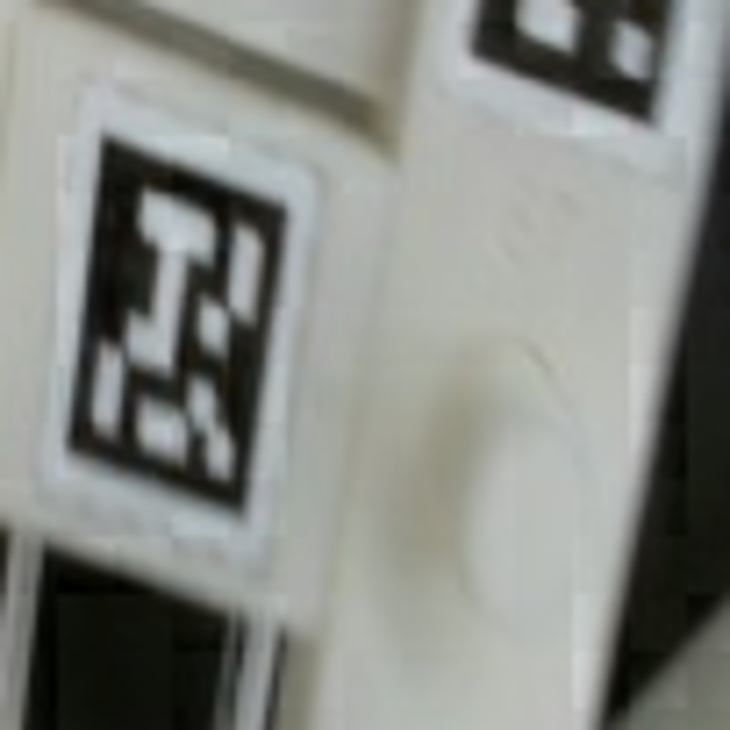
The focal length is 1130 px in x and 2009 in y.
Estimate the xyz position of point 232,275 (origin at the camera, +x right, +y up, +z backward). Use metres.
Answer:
(-0.016, 0.006, -0.138)

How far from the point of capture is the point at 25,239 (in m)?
0.13

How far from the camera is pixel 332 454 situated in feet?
0.46

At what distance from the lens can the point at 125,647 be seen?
208 mm

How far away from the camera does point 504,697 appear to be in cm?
14.6

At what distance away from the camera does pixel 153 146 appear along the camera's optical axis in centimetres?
13.5

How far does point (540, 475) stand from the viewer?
138 mm

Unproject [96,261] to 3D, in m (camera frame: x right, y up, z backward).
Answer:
(-0.033, 0.007, -0.136)

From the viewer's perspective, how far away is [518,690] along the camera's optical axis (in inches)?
5.75

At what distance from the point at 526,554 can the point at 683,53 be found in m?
0.04

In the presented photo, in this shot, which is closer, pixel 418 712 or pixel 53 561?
pixel 418 712

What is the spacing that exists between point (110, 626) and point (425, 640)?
8.4 centimetres

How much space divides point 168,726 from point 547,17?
0.11 metres

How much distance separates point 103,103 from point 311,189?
0.03m

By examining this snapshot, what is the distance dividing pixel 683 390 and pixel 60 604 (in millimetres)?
116

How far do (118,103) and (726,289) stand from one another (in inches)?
4.82

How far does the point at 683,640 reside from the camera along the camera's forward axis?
0.22 m

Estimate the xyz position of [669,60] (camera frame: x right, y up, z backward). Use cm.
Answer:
(3.5, 2.0, -13.9)

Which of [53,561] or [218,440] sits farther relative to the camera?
[53,561]

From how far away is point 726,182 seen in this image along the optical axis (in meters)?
0.21
